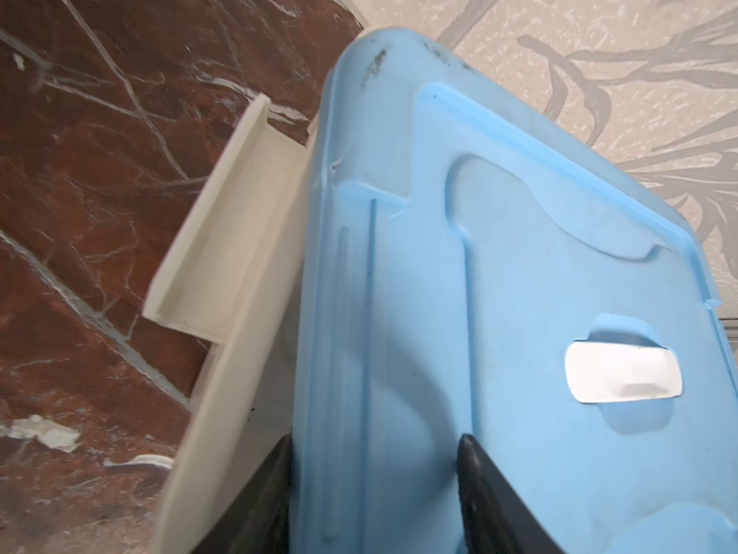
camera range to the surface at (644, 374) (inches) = 6.1
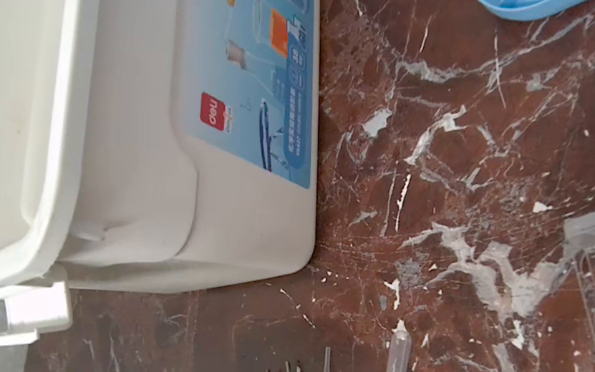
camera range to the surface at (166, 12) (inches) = 10.1
